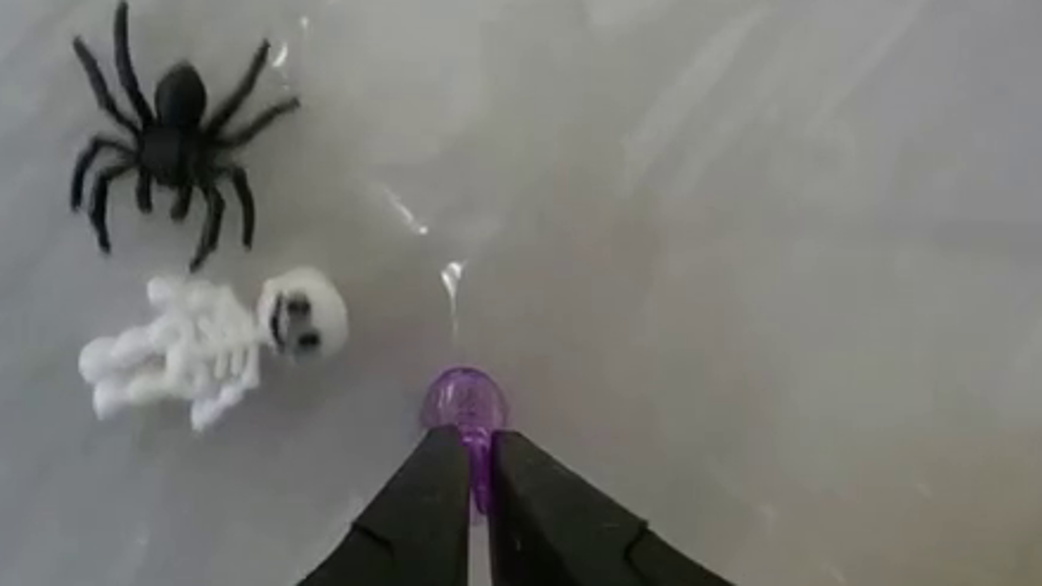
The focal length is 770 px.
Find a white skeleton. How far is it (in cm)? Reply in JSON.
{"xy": [181, 357], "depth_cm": 9.9}
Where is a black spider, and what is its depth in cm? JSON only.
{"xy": [176, 155], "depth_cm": 10.0}
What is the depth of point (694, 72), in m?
0.12
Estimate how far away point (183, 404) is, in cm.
10.9
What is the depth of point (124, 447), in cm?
10.9
